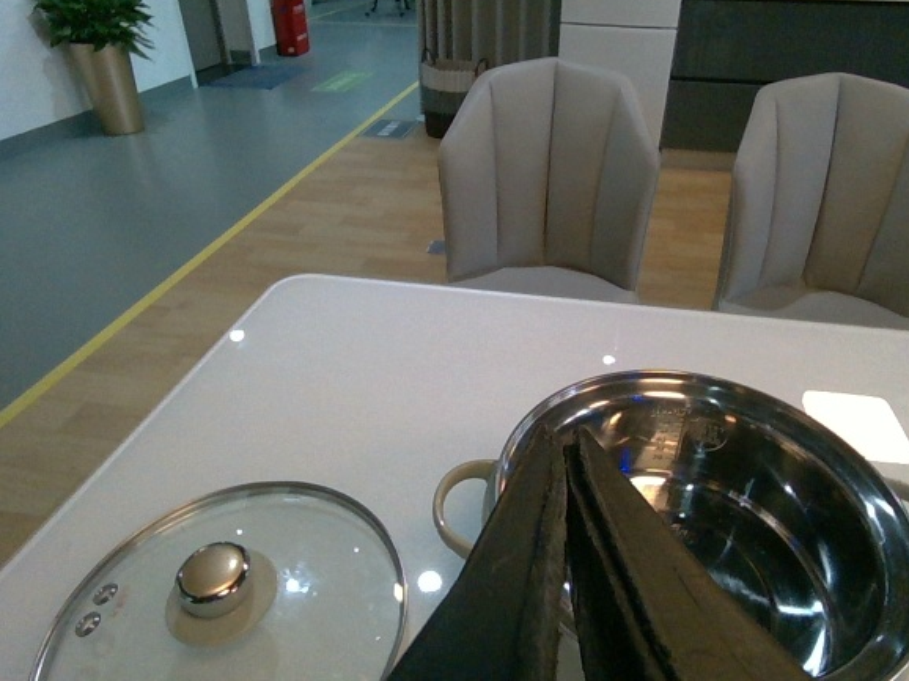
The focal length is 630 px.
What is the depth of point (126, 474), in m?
0.567
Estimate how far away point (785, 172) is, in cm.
131.1
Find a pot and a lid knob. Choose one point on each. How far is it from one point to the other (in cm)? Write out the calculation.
Pot: pixel (788, 516), depth ≈ 41.6 cm
Lid knob: pixel (211, 577), depth ≈ 39.6 cm
Gap across the image ≈ 37.7 cm
Depth gap = 41.6 - 39.6 = 2.0 cm
Total distance = sqrt(gap across the image^2 + depth gap^2) = sqrt(37.7^2 + 2.0^2) = 37.8 cm
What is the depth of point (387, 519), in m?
0.528
